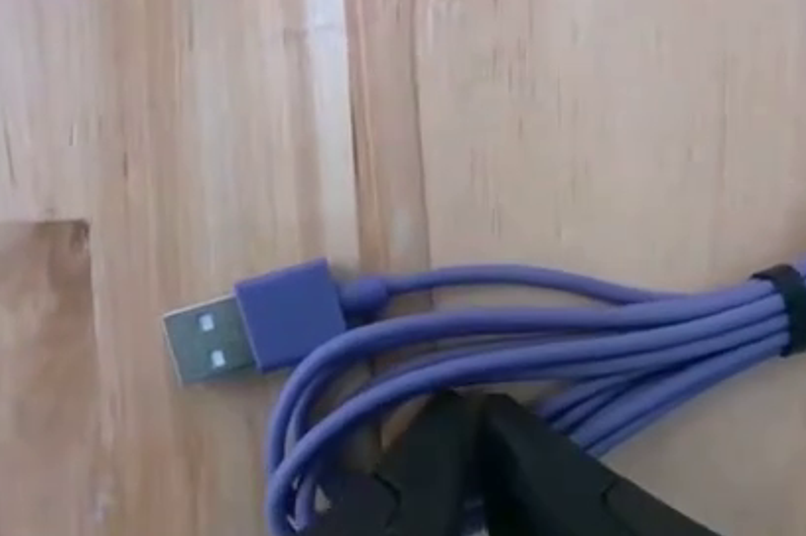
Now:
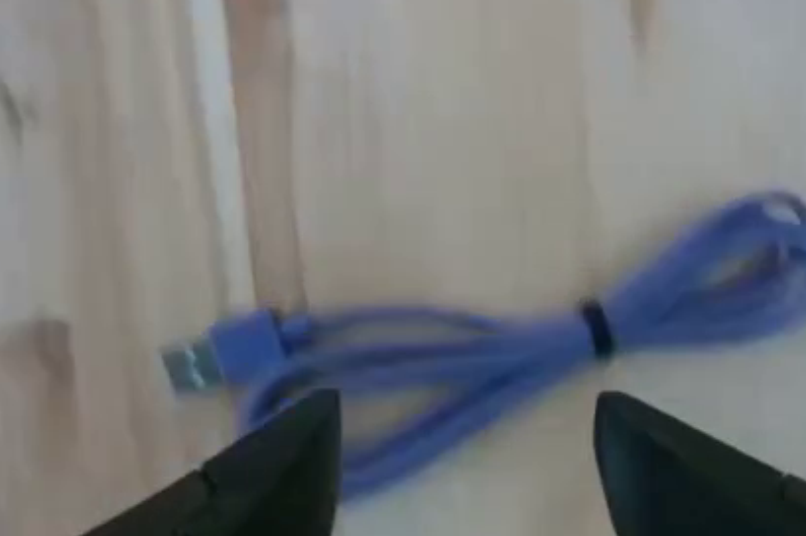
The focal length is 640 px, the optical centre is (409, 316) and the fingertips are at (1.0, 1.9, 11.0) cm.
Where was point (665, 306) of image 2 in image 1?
out of view
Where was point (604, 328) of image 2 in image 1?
[805, 305]
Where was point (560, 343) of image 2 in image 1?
[749, 322]
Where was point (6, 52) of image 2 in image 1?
out of view
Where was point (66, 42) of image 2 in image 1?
out of view
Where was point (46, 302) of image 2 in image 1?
[59, 198]
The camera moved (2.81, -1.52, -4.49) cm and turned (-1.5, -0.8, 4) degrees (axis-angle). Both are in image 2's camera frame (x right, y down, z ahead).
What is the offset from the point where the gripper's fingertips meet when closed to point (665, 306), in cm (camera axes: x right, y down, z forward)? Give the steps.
Match in image 1: out of view, so can't triangulate
Depth ≈ 17.0 cm
Right of the camera = (x - centre x) · depth / focal length = (665 - 409) · 17.0 / 640 = 6.8 cm
Down from the camera = (y - centre y) · depth / focal length = (306 - 316) · 17.0 / 640 = -0.3 cm
From the fingertips = (right, down, depth) - fingertips = (6.8, -0.3, 17.0) - (1.0, 1.9, 11.0) = (5.8, -2.2, 6.0) cm
Between the fingers? no
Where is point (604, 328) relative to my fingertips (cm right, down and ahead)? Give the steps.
Match in image 1: (805, 305)
Lens distortion: small
Without the rotation = (805, 305) rotated by (1.5, 0.8, -4) degrees = (816, 260)
Disparity in x = 816 - 604 = 212 px
Pixels from centre = 816 - 409 = 407 px
Depth = (focal length · move right - pixels from centre · move ahead) / disparity = (640 · 2.81 - 407 · (-4.49)) / 212 = (1798.4 - (-1827.43)) / 212 = 3625.83 / 212 = 17.1 cm
Right of the camera = (x - centre x) · depth / focal length = (604 - 409) · 17.1 / 640 = 5.2 cm
Down from the camera = (y - centre y) · depth / focal length = (328 - 316) · 17.1 / 640 = 0.3 cm
From the fingertips = (right, down, depth) - fingertips = (5.2, 0.3, 17.1) - (1.0, 1.9, 11.0) = (4.2, -1.6, 6.1) cm
Between the fingers? no
